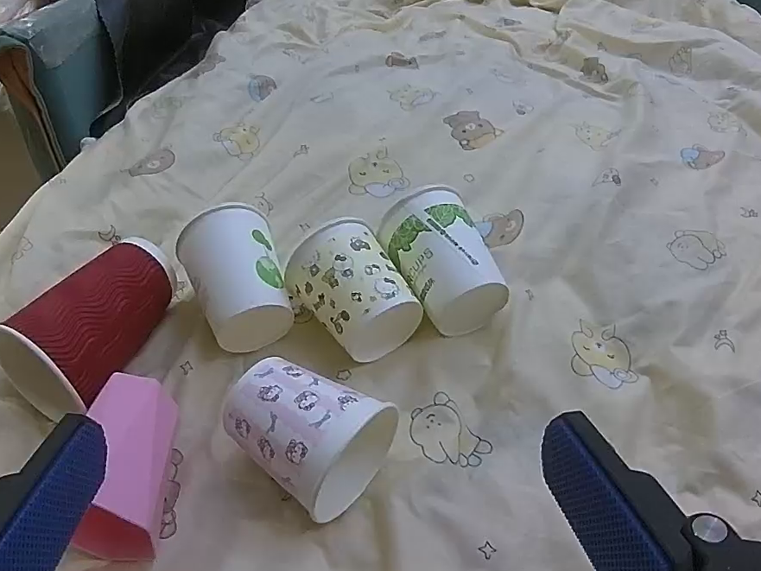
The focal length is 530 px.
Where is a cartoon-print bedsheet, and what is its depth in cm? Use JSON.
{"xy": [731, 220], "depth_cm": 36.3}
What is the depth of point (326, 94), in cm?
62.2
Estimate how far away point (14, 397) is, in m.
0.325
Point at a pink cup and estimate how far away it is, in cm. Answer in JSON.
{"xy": [121, 524], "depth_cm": 22.3}
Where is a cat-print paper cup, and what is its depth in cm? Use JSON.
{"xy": [323, 439], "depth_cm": 23.4}
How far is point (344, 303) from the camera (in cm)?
31.3
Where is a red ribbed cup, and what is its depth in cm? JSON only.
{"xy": [59, 349], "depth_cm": 28.0}
